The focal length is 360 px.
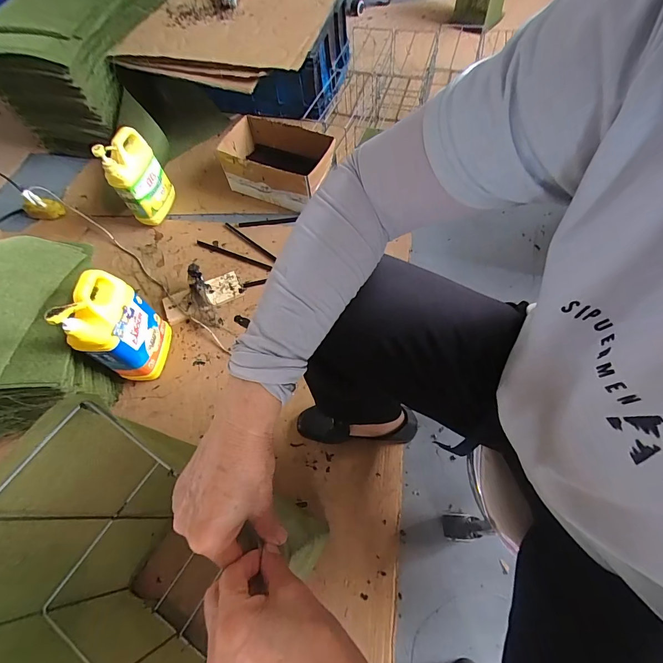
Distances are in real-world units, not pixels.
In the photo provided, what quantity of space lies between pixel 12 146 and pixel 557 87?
169.7 centimetres

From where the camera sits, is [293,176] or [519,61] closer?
[519,61]

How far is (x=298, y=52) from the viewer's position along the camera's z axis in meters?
0.948

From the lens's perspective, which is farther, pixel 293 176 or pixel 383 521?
pixel 293 176

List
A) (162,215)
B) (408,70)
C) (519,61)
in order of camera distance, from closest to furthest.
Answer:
(519,61), (162,215), (408,70)

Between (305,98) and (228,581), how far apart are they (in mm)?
1247

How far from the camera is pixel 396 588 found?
24.48 inches

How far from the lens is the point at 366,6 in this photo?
55.55 inches

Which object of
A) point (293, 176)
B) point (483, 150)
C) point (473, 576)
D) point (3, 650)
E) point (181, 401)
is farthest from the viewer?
point (293, 176)

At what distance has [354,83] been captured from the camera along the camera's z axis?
1.199 meters

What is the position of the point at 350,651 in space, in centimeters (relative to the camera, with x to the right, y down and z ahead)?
(1.1, 19.5, 21.9)

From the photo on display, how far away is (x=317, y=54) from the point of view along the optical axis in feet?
3.422

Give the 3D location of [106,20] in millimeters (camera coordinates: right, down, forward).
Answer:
(-578, -801, 925)

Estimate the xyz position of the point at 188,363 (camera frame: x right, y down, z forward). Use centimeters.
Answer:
(-33.6, 7.5, 84.3)

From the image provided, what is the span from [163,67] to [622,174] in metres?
1.193

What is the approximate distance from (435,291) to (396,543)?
0.500m

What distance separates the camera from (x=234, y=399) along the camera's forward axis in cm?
26.4

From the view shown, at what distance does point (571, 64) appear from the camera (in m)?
0.175

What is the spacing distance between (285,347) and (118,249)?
3.123 ft

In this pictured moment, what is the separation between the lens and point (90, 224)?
1.041 meters

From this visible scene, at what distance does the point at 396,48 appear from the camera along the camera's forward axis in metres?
1.195

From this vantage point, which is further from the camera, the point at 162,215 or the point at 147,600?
the point at 162,215

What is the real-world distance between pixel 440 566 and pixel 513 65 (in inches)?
28.19
